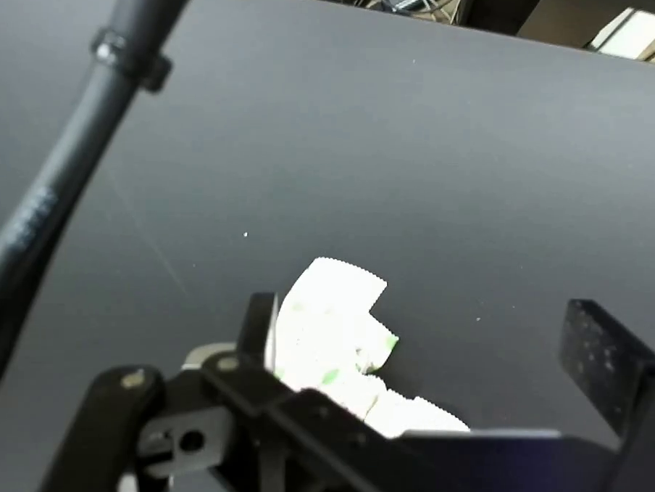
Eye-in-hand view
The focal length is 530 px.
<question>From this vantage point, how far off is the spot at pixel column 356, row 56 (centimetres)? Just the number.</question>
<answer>41.2</answer>
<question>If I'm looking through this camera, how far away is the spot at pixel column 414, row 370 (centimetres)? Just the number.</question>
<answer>43.5</answer>
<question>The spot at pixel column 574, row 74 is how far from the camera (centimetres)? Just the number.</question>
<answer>39.2</answer>
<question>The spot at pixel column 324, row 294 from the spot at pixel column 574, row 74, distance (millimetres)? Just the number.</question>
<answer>248</answer>
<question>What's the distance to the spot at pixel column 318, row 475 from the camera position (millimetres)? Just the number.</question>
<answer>83</answer>
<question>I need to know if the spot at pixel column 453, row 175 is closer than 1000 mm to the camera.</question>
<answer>yes</answer>
